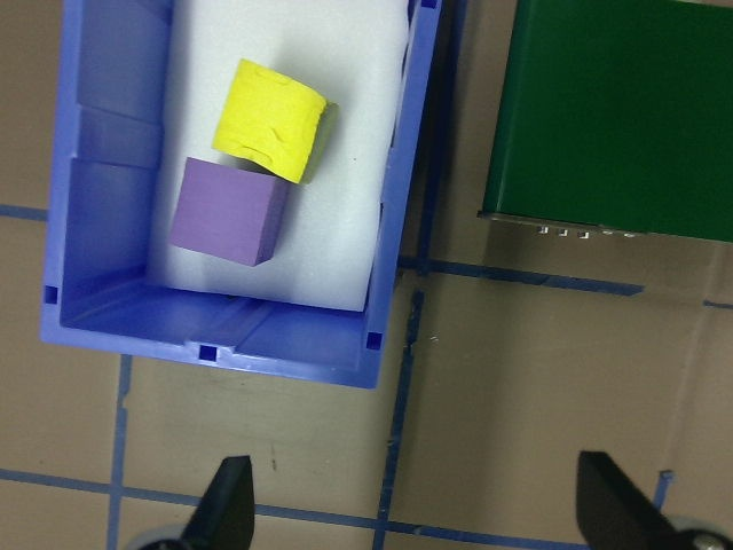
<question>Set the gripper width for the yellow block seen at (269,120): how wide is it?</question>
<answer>Looks like 6.1 cm.</answer>
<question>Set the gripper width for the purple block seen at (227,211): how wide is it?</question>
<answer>Looks like 7.3 cm.</answer>
